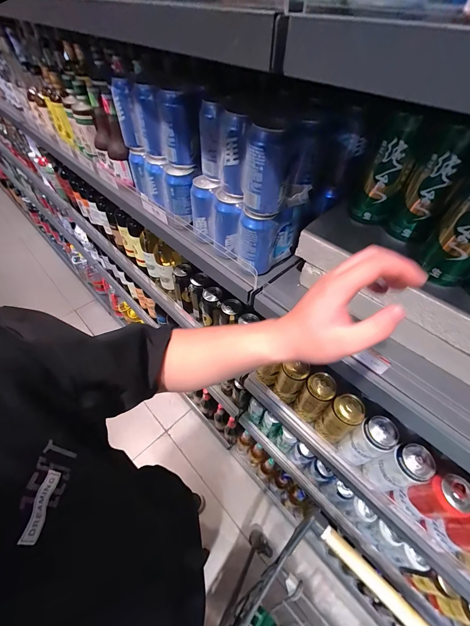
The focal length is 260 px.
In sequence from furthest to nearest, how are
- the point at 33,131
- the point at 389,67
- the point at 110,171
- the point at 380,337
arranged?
the point at 33,131 → the point at 110,171 → the point at 389,67 → the point at 380,337

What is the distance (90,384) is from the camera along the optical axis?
0.837 feet

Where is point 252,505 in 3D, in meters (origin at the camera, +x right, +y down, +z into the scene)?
(0.087, 0.940, 1.260)

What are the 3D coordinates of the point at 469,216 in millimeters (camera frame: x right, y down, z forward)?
(247, -101, 272)

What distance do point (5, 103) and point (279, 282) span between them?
4.922 ft

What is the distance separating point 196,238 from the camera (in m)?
0.539

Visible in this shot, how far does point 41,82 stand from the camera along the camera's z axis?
2.568ft

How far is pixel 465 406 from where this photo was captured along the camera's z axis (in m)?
0.335

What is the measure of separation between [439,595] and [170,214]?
1120mm

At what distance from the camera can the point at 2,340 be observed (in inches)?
8.07

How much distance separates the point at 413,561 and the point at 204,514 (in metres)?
0.909

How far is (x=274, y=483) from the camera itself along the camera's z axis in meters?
1.128

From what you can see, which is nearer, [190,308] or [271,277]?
[271,277]

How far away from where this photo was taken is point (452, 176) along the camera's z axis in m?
0.314

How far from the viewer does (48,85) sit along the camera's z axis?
0.745 metres

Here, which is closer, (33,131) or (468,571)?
(468,571)

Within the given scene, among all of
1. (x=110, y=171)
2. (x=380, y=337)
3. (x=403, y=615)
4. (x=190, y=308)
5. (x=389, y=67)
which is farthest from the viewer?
(x=190, y=308)

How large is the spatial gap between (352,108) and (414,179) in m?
0.144

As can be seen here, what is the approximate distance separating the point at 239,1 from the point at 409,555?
3.620 feet

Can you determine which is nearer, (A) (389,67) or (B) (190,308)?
(A) (389,67)

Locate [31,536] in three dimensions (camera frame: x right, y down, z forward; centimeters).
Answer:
(-15.1, 16.7, 19.2)

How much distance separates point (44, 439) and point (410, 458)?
0.579 m

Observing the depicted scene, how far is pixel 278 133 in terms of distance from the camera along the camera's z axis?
31.4cm
